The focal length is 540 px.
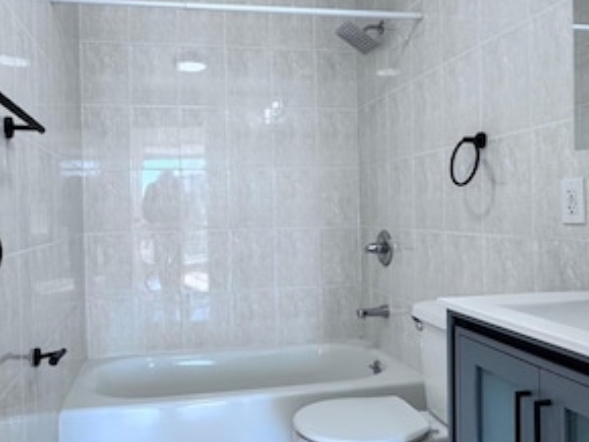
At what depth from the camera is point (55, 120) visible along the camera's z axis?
206cm

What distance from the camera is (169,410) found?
2.20 meters

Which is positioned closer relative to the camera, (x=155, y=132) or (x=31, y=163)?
(x=31, y=163)

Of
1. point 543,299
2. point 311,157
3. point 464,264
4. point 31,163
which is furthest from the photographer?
point 311,157

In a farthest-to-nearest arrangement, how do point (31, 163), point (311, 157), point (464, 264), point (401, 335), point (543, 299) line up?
point (311, 157), point (401, 335), point (464, 264), point (31, 163), point (543, 299)

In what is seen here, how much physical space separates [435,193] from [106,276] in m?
1.71

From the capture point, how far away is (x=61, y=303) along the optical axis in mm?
2113

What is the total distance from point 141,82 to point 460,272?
6.14 ft

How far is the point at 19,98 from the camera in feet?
5.02

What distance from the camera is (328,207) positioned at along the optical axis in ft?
10.1

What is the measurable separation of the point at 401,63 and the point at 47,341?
74.2 inches

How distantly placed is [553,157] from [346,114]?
162cm

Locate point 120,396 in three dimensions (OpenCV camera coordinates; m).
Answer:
(-0.86, 0.86, 2.60)

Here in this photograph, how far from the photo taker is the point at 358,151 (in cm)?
307

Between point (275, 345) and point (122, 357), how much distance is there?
2.67 ft

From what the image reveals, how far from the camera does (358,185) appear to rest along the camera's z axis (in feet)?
10.1

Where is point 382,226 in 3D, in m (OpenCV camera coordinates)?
(0.43, 0.02, 2.74)

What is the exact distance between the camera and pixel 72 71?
8.04ft

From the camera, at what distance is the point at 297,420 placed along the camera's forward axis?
6.00 feet

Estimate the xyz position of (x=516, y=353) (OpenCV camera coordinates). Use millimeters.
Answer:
(437, 264, 1115)

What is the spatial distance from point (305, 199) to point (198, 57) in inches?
38.5

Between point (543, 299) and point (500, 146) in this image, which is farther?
point (500, 146)
